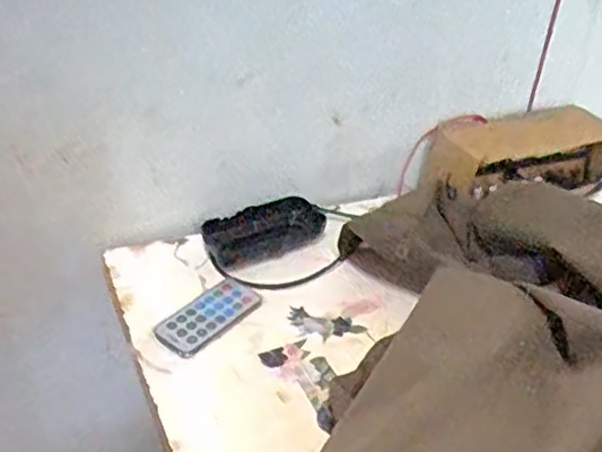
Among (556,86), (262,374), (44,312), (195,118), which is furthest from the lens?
(556,86)

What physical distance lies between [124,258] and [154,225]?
0.050 metres

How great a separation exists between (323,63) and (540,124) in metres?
0.222

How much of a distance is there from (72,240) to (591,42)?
1.736 feet

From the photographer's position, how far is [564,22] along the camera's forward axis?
0.671 m

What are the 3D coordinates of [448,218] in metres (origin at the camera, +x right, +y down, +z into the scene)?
(0.121, -0.006, 0.568)

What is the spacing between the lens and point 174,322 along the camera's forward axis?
51.9 centimetres

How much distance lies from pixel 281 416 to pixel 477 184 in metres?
0.303

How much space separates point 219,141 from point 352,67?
13.5 centimetres

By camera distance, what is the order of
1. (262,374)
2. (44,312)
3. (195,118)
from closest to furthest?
(262,374)
(195,118)
(44,312)

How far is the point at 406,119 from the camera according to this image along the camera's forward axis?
0.661 meters

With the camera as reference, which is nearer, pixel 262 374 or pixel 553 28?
pixel 262 374

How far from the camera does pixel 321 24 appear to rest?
57.4cm

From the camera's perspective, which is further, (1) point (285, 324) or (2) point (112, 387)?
(2) point (112, 387)

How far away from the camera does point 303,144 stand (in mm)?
633

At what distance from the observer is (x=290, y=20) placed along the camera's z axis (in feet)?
1.813

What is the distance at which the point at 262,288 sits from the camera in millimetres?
566

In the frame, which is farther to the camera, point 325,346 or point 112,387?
point 112,387

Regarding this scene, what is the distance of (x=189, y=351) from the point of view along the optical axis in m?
0.508

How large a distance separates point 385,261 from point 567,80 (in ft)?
1.015

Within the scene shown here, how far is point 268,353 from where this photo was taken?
51.3 centimetres

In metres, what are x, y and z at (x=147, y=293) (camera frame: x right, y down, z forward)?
(-0.122, 0.053, 0.560)

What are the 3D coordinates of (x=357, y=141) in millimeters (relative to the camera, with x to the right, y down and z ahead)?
(53, -79, 655)
